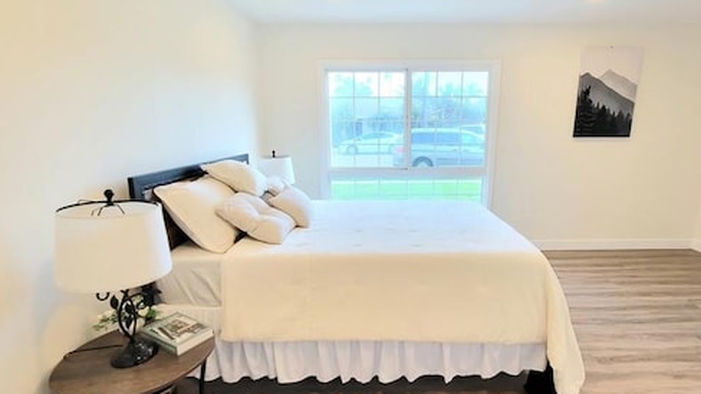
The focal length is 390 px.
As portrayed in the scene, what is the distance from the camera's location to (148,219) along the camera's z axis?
129cm

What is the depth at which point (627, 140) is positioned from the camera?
12.8 ft

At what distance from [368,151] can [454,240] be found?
2332mm

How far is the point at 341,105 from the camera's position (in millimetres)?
4202

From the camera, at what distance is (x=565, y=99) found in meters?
3.89

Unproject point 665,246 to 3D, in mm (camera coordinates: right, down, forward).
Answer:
(3547, 556, 4049)

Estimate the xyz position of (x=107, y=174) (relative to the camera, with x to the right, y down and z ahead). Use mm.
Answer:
(-1060, -93, 1826)

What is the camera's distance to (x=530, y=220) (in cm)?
412

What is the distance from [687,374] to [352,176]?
3.23 metres

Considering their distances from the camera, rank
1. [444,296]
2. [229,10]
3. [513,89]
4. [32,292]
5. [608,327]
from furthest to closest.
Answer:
[513,89] > [229,10] > [608,327] > [444,296] > [32,292]

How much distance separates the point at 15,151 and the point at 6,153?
4 centimetres

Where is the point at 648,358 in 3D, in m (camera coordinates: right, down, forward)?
(1.79, 0.97, 2.15)

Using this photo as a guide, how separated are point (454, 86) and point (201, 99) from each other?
2.48 meters

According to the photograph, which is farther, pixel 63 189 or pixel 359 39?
pixel 359 39

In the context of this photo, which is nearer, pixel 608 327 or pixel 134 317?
pixel 134 317

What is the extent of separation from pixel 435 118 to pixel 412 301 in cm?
269

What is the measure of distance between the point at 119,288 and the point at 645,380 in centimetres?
253

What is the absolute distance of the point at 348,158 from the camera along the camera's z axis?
4309 mm

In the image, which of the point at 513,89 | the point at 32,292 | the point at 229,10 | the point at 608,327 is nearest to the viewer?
the point at 32,292

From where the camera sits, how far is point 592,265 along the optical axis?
3642 millimetres

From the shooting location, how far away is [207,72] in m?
2.90

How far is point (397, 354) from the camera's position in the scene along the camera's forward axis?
6.33 ft

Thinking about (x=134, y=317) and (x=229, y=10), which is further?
(x=229, y=10)
